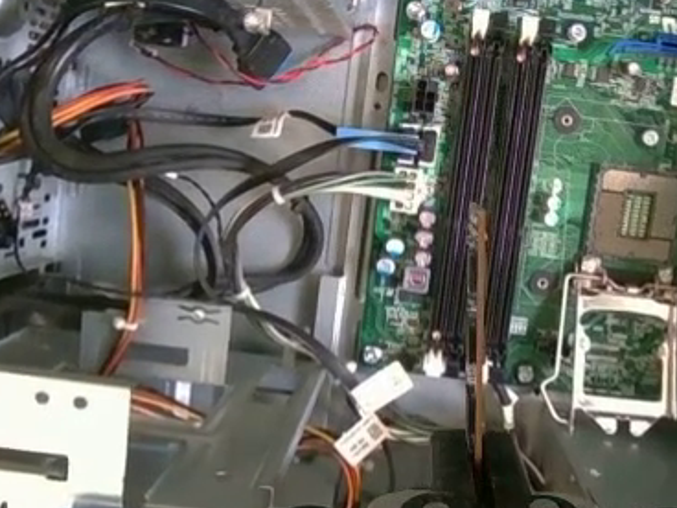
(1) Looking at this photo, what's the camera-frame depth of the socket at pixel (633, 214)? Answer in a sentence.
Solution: It's roughly 318 millimeters from the lens.
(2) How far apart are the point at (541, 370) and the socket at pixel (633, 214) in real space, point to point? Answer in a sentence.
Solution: That's roughly 84 millimeters.
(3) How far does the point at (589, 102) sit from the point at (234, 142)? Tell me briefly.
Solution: Somewhere around 161 millimeters.
